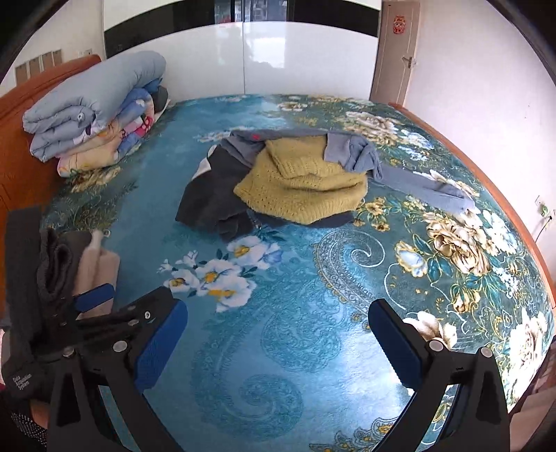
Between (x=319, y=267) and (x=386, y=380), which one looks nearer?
(x=386, y=380)

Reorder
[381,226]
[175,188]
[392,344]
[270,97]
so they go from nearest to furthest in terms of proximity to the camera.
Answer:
[392,344], [381,226], [175,188], [270,97]

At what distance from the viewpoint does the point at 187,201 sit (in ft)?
1.35

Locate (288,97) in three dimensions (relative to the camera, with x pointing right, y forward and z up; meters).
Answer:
(0.066, 1.040, 0.814)

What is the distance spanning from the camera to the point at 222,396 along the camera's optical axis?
0.23m

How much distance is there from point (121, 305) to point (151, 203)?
10.89 inches

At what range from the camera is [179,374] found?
24.4 centimetres

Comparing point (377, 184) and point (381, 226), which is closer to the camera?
point (381, 226)

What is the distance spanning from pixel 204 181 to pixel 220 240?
128 millimetres

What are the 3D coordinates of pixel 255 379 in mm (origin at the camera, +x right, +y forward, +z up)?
(-29, 248, -194)

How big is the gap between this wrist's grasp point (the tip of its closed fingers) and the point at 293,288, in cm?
21.6

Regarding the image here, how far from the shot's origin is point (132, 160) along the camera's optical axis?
62.6 centimetres

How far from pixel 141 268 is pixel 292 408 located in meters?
0.36

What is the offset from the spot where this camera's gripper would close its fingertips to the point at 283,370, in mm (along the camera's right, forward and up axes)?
(8, 127, -146)

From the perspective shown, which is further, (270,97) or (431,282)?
(270,97)

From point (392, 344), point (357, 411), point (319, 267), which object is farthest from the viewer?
point (319, 267)

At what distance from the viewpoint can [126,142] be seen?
652 millimetres

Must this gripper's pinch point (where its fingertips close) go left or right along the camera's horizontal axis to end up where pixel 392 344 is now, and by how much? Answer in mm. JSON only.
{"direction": "right", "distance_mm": 53}

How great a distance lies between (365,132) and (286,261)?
2.308ft

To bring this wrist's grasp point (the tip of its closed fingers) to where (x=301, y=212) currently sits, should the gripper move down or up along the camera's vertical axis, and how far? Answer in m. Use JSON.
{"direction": "up", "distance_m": 0.083}

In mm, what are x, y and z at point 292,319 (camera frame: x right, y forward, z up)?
(23, 306, -121)

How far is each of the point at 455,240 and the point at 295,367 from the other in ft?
1.56

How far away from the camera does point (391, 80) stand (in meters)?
2.07

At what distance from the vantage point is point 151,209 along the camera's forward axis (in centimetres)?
45.9

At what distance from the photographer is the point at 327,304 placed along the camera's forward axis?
320mm

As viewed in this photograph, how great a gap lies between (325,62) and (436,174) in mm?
1220

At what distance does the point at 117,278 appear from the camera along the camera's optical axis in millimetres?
337
